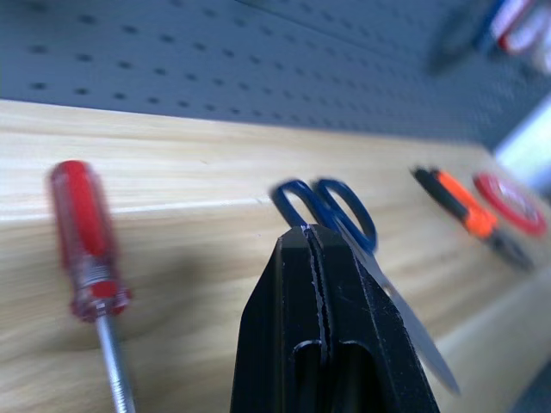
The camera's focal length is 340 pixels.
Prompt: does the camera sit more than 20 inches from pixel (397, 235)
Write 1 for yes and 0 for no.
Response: 0

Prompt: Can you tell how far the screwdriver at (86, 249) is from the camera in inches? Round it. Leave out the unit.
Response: 7

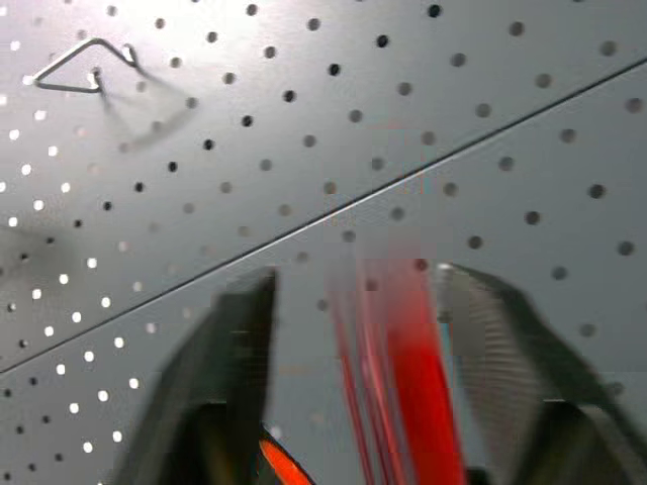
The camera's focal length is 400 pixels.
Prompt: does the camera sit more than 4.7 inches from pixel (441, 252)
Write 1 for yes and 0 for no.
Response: 1

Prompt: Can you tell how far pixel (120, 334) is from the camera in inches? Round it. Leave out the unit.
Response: 11

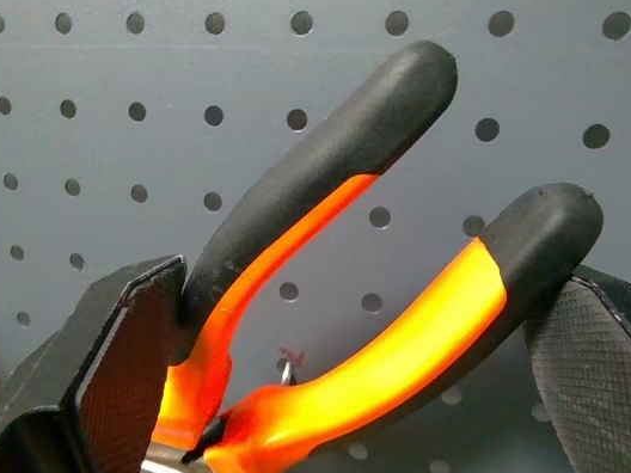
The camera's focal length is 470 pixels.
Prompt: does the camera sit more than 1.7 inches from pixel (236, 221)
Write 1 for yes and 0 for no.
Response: 1

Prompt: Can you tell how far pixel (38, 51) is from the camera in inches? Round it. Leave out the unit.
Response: 6

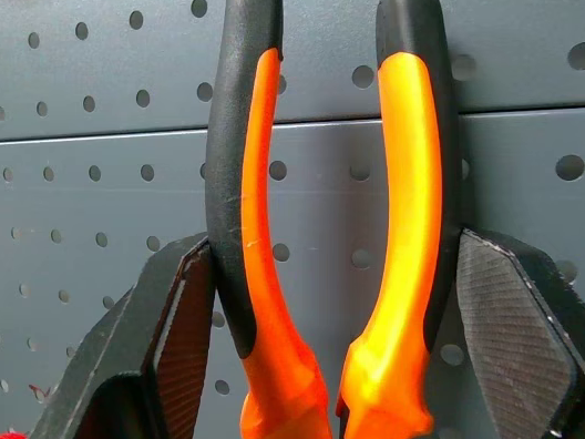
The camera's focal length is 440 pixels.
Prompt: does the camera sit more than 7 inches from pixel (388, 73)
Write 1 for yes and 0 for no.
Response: 0

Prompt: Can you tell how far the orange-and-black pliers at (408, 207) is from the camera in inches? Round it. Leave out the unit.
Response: 3

